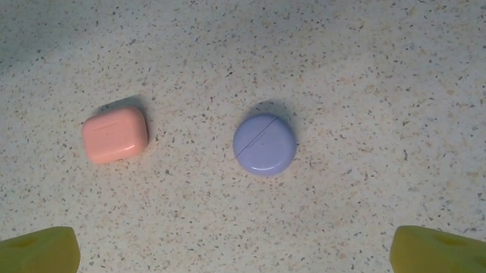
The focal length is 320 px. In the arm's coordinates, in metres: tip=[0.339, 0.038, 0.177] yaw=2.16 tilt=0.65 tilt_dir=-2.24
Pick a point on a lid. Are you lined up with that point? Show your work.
Lid: pixel (264, 141)
Where the gripper would land, going straight down: (279, 199)
Gap right in the image ≈ -0.008 m
Gap up in the image ≈ 0.045 m
Image right, in the arm's axes = (cos(yaw), sin(yaw)) = (cos(2.16), sin(2.16)) = (-0.556, 0.831)
Image up, in the arm's axes = (-sin(yaw), cos(yaw)) = (-0.831, -0.556)
Move = gap right × image right + gap up × image up = -0.008 × (-0.556, 0.831) + 0.045 × (-0.831, -0.556) = (-0.033, -0.032) m
Goal = tip + move = (0.339, 0.038) + (-0.033, -0.032) = (0.306, 0.006) m
Length of the move = √((-0.033)² + (-0.032)²) = 0.046 m
Lined up (within 0.02 m)? 0.046 ≥ 0.02, so no
